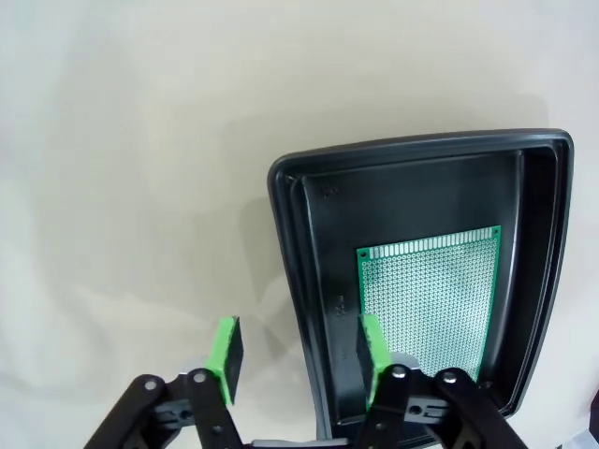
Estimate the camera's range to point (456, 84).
About 13.3cm.

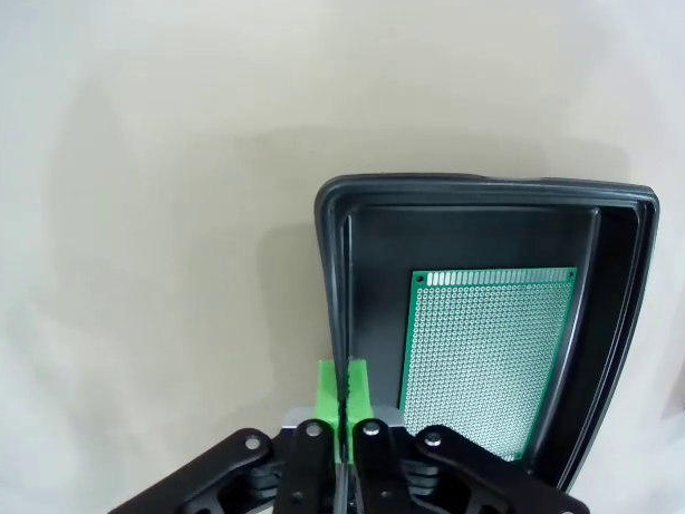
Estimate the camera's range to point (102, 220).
About 14.1cm.

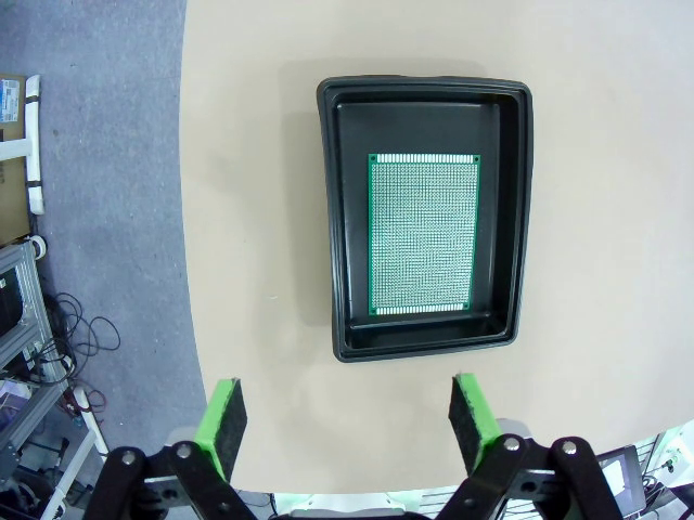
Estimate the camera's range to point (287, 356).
About 30.4cm.

